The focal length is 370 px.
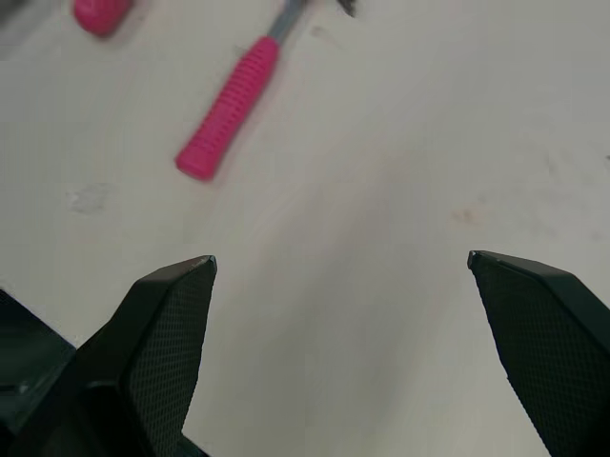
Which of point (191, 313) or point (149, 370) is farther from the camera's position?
point (191, 313)

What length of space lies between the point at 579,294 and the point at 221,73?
0.242 meters

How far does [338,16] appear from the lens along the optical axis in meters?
0.270

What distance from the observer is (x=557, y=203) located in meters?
0.239

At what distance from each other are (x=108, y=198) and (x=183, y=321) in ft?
0.594

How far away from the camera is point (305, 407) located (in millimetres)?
199

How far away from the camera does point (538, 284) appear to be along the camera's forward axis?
72 millimetres

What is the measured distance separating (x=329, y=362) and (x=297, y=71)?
190mm

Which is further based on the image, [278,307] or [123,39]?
[123,39]

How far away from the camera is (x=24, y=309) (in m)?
0.207

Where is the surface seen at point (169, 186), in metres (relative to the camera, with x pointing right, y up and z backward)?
(-0.085, 0.027, -0.229)

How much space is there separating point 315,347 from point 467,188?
5.41 inches

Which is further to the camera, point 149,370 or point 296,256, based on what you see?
point 296,256

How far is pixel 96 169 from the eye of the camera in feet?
0.750

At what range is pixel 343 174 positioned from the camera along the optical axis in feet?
0.780

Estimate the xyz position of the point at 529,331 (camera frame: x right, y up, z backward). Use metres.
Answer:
(0.045, -0.021, -0.075)

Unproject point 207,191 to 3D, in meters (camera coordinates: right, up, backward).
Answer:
(-0.061, 0.024, -0.230)

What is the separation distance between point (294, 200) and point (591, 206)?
19.3cm

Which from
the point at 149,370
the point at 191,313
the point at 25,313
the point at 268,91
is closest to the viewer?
the point at 149,370

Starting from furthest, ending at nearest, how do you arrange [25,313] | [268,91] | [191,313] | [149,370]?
[268,91] > [25,313] > [191,313] > [149,370]

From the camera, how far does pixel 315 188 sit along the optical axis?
0.235 m

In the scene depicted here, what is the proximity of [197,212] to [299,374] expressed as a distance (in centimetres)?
11.2

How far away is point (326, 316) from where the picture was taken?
0.213m
